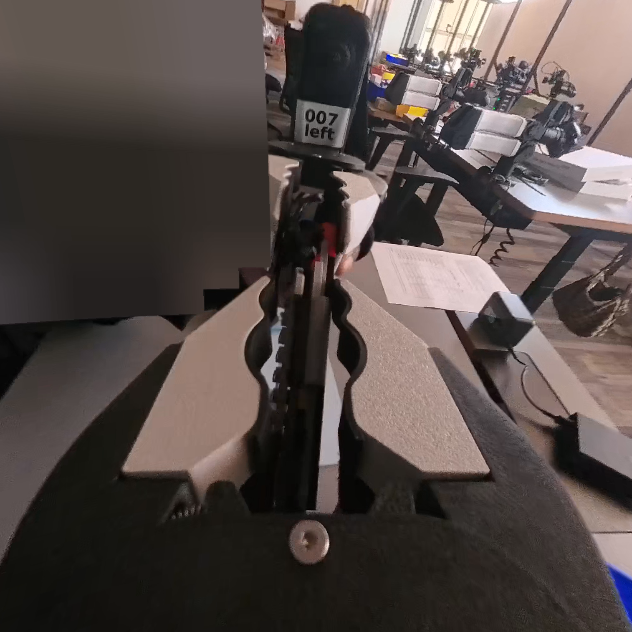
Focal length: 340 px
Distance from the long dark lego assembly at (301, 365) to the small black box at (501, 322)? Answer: 21 inches
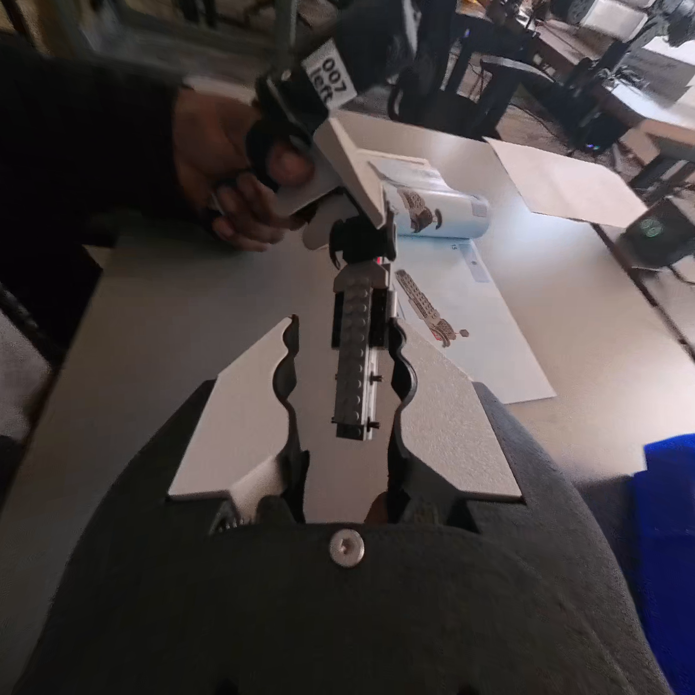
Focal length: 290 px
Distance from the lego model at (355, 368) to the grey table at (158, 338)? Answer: 6 inches
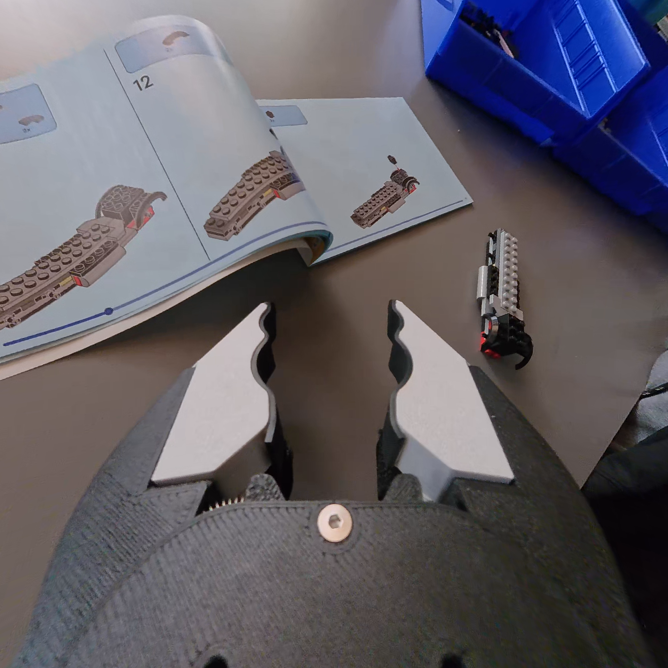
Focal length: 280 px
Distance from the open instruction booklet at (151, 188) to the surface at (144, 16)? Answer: 6 inches
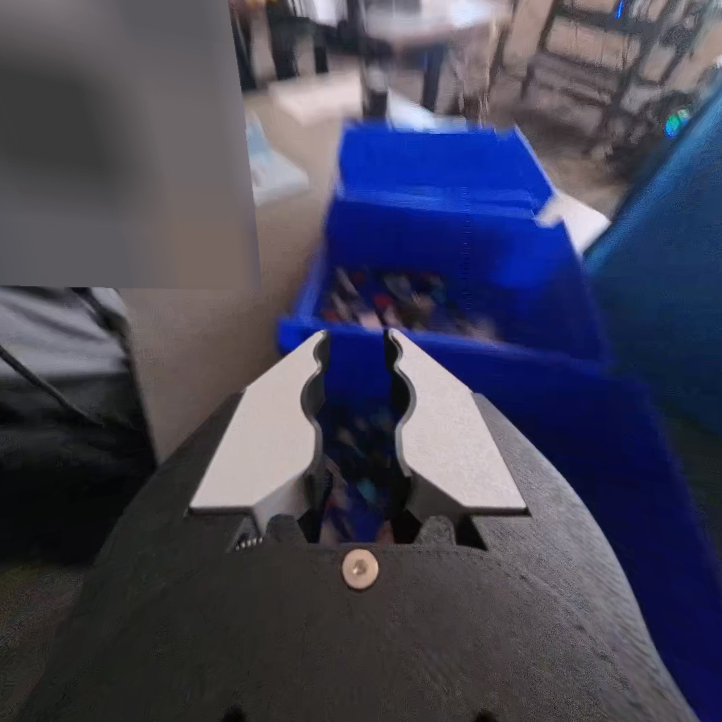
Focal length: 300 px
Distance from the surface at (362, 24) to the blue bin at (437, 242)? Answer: 57 inches
